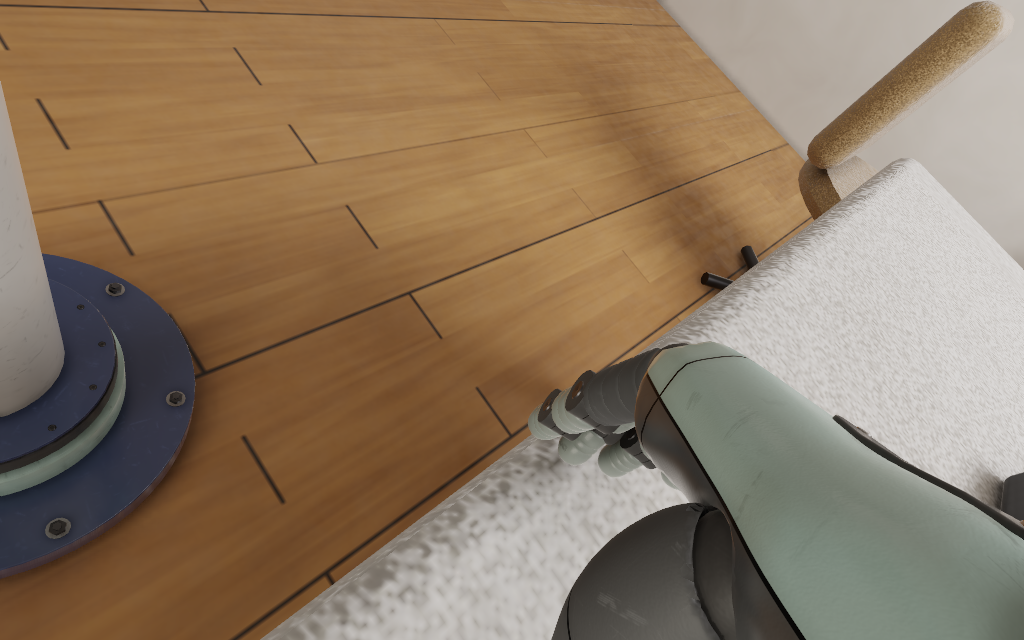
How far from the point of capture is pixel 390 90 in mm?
1587

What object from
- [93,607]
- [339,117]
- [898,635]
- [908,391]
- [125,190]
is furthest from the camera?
[339,117]

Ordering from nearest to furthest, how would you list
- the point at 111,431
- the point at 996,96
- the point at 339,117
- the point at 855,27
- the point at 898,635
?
the point at 898,635
the point at 111,431
the point at 339,117
the point at 996,96
the point at 855,27

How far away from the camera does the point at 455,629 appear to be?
181mm

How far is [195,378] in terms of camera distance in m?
0.932

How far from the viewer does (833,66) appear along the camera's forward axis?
9.007 feet

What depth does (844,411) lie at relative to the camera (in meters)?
0.365

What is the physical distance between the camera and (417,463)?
1041 mm

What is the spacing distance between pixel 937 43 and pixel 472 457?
136.5cm

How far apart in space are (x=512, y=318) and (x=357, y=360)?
409 mm

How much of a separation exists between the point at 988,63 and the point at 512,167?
88.71 inches

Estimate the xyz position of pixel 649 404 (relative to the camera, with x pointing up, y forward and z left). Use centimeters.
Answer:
(-1.9, 12.6, -3.1)

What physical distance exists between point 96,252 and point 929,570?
1.191 meters

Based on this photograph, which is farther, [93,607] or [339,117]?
[339,117]

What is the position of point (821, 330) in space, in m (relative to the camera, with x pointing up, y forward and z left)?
(-0.008, 0.408, -0.227)

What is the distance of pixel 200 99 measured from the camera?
4.082 feet

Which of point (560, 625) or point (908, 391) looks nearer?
point (560, 625)

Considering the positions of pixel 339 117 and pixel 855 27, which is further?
pixel 855 27

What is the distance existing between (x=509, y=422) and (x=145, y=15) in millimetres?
1266

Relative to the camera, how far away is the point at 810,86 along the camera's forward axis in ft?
9.312

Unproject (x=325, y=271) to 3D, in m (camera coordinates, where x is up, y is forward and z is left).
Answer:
(0.102, 1.165, 0.392)

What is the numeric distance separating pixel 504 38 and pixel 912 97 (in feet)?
4.426

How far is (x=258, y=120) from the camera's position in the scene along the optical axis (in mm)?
1293
